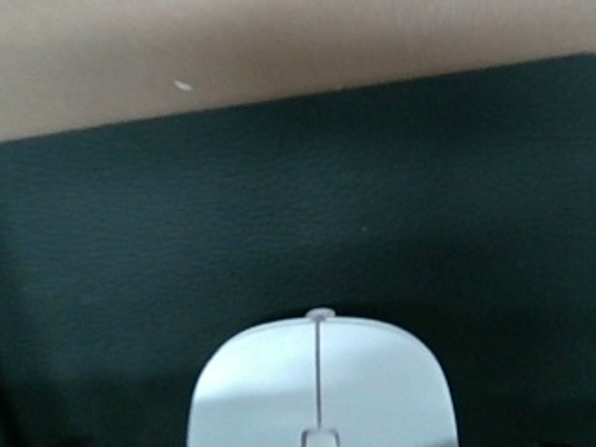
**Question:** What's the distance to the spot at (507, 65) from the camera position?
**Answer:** 14.3 cm

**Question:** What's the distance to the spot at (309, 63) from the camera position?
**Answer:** 14.8 cm

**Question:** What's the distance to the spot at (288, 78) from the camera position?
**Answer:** 14.9 cm

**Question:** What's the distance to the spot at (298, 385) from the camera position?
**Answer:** 15.6 cm

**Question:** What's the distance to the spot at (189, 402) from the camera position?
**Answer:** 17.3 cm

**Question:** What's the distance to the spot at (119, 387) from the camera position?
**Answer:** 17.4 cm

